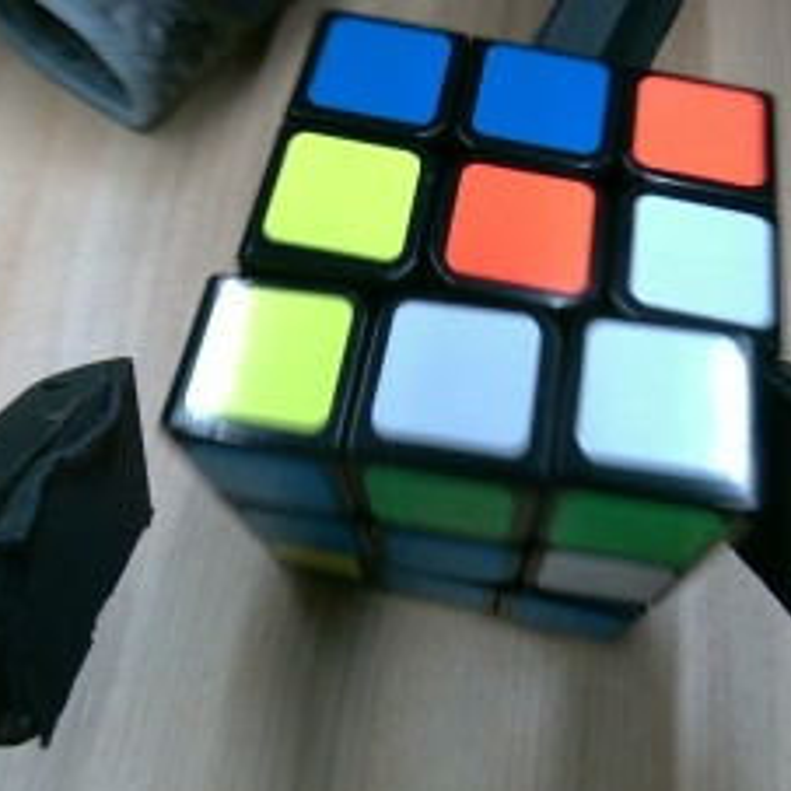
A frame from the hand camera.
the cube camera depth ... 6.9 centimetres
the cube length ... 7.4 centimetres
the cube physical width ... 5.0 centimetres
